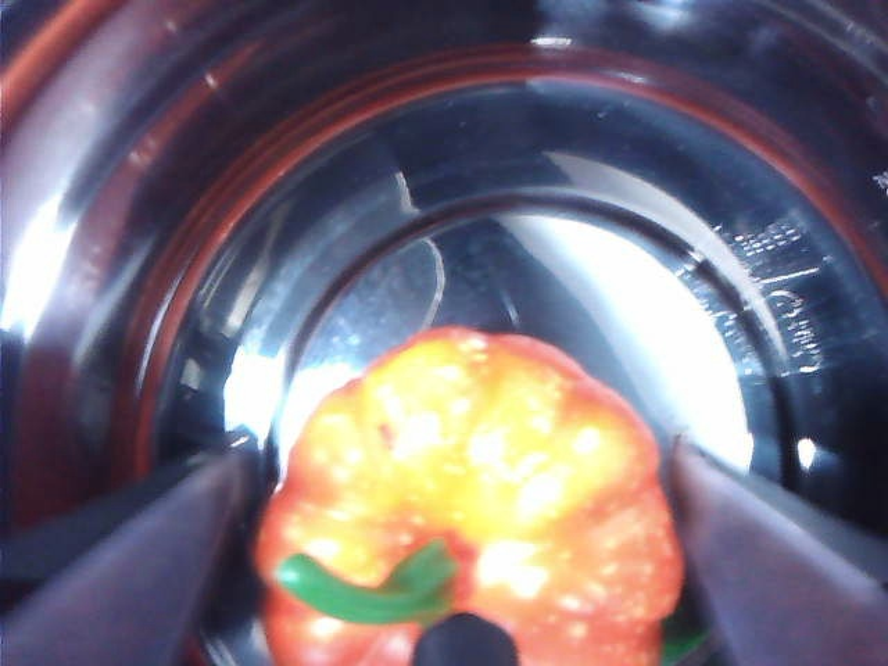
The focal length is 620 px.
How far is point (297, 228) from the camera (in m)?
0.154
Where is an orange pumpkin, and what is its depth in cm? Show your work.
Position in the image: (472, 473)
Opposite edges: (274, 496), (665, 496)
Size in pixels = 665 − 274 = 391 px
Physical size ≈ 6.3 cm
Distance from the camera = focal length × physical size / size in pixels = 620 × 6.3 / 391 = 10.0 cm
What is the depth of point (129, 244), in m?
0.125
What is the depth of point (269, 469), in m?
0.125
